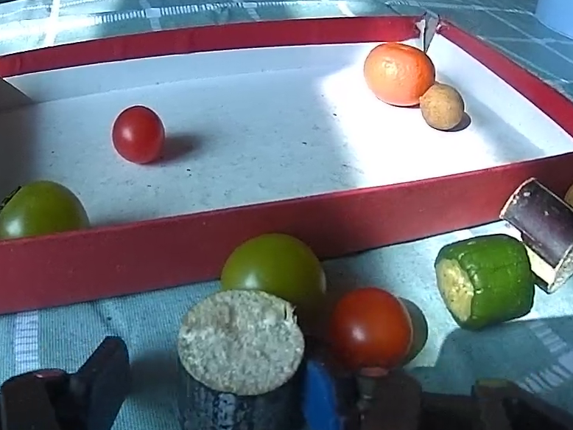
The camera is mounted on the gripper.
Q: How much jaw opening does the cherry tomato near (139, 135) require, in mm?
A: 25 mm
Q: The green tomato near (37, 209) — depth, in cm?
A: 18.6 cm
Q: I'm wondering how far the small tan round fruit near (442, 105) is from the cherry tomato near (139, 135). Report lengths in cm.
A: 16.7 cm
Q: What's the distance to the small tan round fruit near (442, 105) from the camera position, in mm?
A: 284 mm
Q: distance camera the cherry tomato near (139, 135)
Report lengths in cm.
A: 25.2 cm
